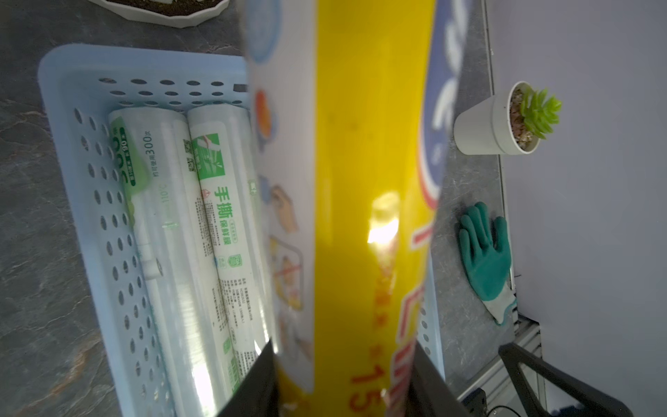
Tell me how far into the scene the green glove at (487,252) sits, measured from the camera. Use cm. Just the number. 38.6
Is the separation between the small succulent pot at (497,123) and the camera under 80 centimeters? Yes
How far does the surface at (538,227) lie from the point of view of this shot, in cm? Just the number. 45.9
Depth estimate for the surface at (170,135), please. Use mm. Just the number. 170
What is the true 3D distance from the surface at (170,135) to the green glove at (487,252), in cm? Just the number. 44.7
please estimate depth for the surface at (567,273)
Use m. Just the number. 0.444
